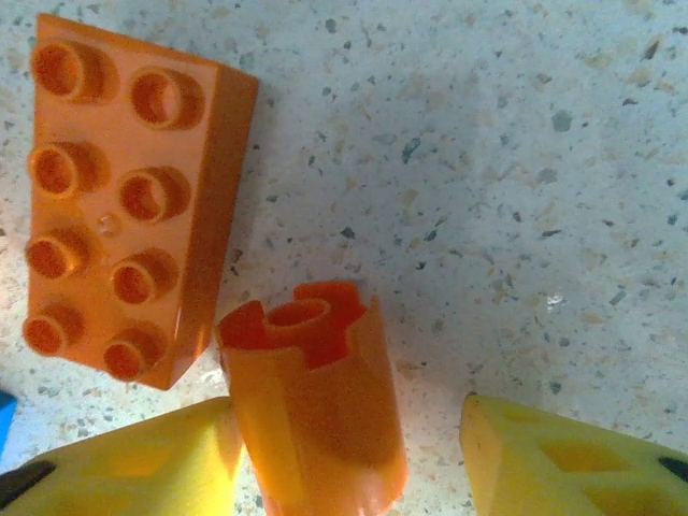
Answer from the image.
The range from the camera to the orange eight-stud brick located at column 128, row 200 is 0.071 m.
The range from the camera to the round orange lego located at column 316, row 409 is 0.072 m.
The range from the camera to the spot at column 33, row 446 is 0.120 m.
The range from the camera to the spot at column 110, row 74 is 0.068 m.
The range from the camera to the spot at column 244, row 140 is 0.085 m.
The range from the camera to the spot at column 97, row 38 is 0.067 m.
